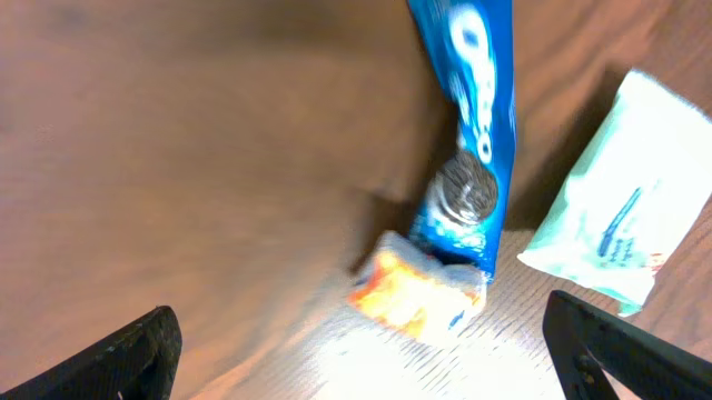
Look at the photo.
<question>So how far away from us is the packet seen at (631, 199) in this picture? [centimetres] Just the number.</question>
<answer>21.6</answer>
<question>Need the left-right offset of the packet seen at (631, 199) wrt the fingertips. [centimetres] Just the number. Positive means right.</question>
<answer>16.8</answer>
